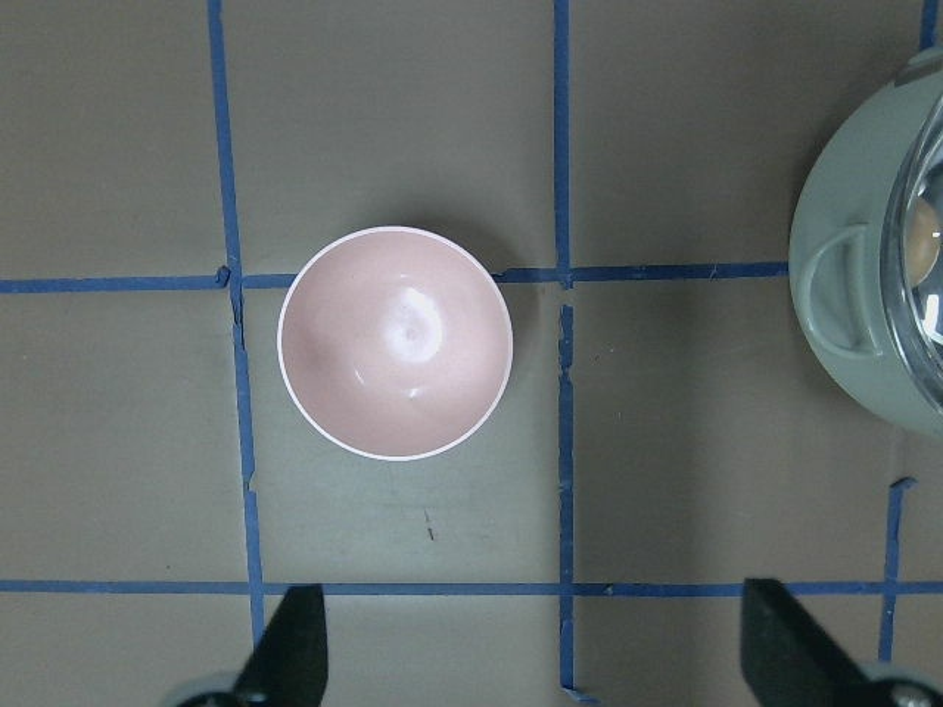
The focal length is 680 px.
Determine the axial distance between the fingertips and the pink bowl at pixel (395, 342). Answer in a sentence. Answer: To be level with the pink bowl at pixel (395, 342), the gripper must still advance 13.1 inches.
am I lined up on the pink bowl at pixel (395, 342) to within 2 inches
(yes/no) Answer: No
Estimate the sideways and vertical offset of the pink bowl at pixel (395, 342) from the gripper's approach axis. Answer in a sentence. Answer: The in-plane displacement from the gripper axis to the pink bowl at pixel (395, 342) amounts to 2.8 inches to the left and 1.3 inches up.
